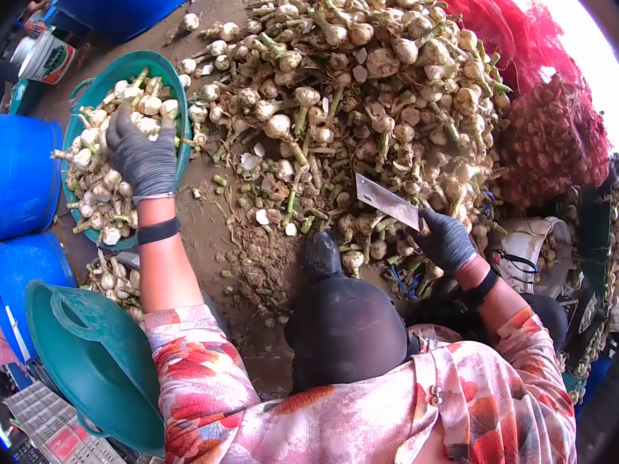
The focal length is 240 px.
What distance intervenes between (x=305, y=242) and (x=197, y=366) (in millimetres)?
450

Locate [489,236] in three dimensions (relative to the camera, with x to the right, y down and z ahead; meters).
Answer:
(0.581, 0.011, 0.604)

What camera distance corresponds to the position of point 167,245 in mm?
263

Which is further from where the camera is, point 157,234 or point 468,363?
point 157,234

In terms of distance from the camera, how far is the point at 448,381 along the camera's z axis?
17.1cm

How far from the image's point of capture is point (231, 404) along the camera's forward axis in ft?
0.58

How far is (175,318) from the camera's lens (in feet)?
0.82

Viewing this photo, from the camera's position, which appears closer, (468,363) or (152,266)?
(468,363)

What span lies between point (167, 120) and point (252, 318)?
593 millimetres

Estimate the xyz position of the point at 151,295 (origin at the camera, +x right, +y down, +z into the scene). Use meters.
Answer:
(-0.202, 0.080, 0.247)

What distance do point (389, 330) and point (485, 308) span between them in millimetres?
234

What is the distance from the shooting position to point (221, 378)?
0.21 metres

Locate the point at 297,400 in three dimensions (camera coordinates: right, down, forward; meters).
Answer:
(-0.010, 0.160, 0.184)

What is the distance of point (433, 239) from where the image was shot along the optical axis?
362 mm

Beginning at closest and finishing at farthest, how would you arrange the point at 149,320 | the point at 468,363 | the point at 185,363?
the point at 468,363, the point at 185,363, the point at 149,320

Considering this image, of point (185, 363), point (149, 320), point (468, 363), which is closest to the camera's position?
point (468, 363)

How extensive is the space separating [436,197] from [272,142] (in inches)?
16.97

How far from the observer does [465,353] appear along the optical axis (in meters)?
0.20

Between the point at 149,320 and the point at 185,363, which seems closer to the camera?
the point at 185,363

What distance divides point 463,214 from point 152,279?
61.9 centimetres

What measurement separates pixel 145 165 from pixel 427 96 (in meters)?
0.50

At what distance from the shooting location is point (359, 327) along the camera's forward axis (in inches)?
7.99

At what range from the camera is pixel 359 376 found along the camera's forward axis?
18.4cm
